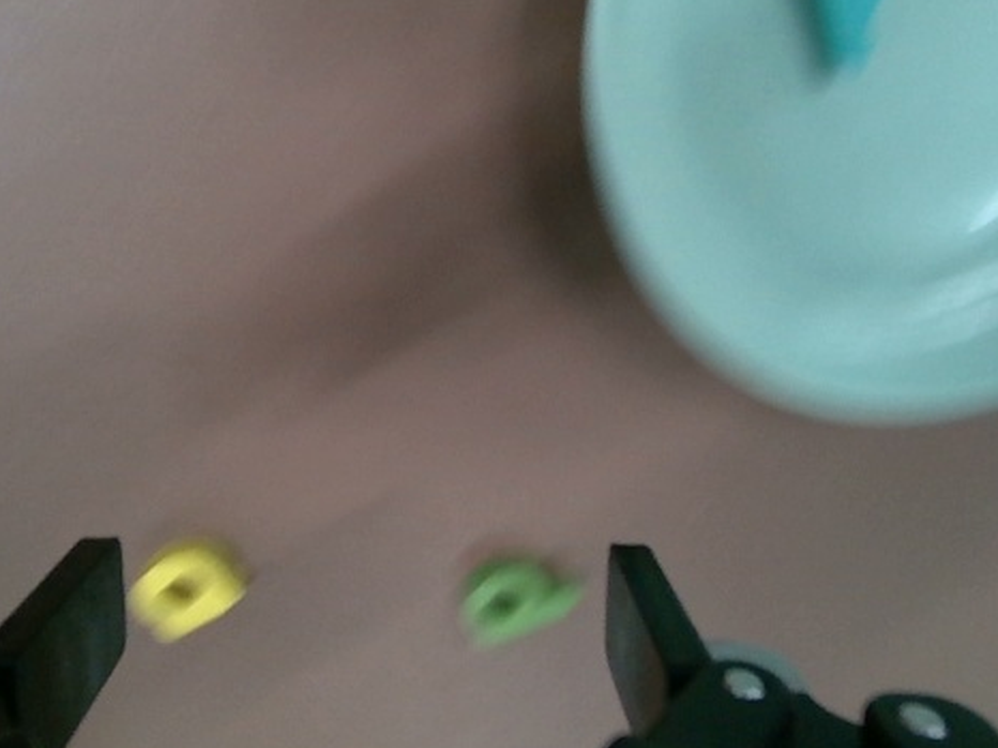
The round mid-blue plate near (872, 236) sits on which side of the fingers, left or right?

right

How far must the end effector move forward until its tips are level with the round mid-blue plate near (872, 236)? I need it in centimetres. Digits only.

6.7

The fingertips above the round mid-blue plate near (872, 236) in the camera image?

no

